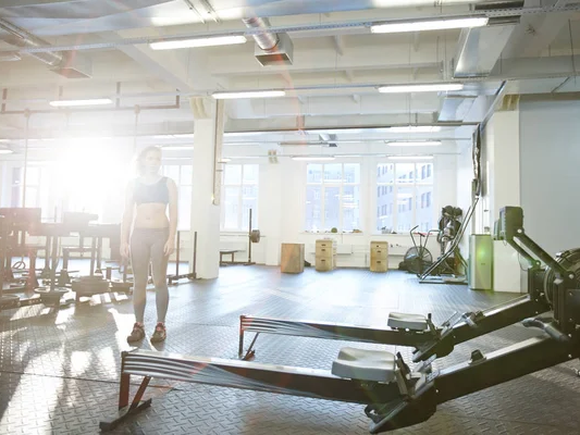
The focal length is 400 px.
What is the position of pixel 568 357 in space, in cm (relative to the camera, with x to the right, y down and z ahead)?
(113, 57, 158)

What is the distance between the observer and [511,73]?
567cm

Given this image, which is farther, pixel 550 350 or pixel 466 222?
pixel 466 222

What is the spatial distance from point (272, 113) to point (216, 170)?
2264 millimetres

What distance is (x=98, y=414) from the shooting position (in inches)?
72.9

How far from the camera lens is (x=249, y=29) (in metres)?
4.59

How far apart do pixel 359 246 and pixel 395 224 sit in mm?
1322

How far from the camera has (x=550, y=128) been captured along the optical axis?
21.9 feet

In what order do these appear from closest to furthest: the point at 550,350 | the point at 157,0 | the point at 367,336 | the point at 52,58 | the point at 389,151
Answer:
the point at 550,350 < the point at 367,336 < the point at 157,0 < the point at 52,58 < the point at 389,151

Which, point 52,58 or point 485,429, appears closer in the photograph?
point 485,429

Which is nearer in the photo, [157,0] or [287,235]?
[157,0]

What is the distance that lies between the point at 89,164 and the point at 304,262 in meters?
8.01

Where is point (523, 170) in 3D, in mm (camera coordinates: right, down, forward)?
(4043, -818, 6765)

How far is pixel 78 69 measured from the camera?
6828 mm

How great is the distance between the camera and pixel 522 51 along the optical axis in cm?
603

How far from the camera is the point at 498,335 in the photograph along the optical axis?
11.7 feet

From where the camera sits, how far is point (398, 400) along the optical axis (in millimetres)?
1581

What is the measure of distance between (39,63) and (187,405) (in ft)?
27.4

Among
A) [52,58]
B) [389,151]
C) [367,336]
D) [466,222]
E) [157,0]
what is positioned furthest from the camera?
[389,151]

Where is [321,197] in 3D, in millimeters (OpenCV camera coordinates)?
(1016, -644, 12732)

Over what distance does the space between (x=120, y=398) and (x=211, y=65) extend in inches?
264

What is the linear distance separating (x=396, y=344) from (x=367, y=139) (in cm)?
880

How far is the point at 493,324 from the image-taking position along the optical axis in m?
2.35
